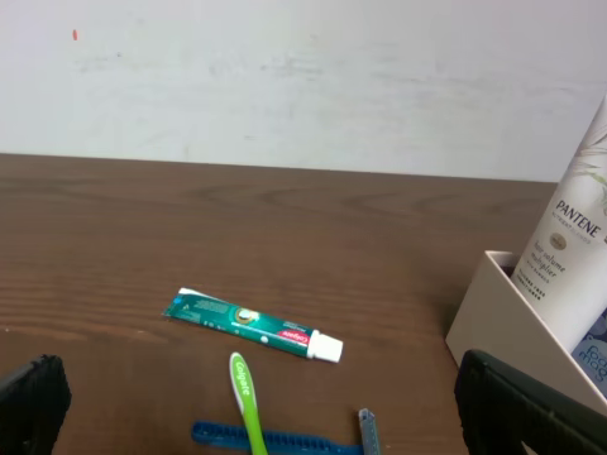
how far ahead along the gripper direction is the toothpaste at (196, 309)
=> In the pointing direction, the distance still to close between the jaws and the toothpaste at (196, 309) is 201 mm.
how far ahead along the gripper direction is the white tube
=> In the pointing direction, the distance still to close between the jaws and the white tube is 126 mm.
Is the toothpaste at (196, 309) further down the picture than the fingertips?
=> No.
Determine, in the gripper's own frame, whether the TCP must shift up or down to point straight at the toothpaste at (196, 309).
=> To aim directly at the toothpaste at (196, 309), the end effector must shift, in its own frame, down.
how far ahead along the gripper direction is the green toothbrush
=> In the pointing direction, the distance still to close between the jaws and the green toothbrush is 139 mm.
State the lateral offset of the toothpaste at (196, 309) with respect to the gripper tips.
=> The lateral offset of the toothpaste at (196, 309) from the gripper fingertips is 44 mm left.
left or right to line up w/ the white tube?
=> The white tube is positioned to the gripper's right.
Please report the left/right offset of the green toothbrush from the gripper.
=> The sideways correction needed to align the end effector with the green toothbrush is 8 mm left.
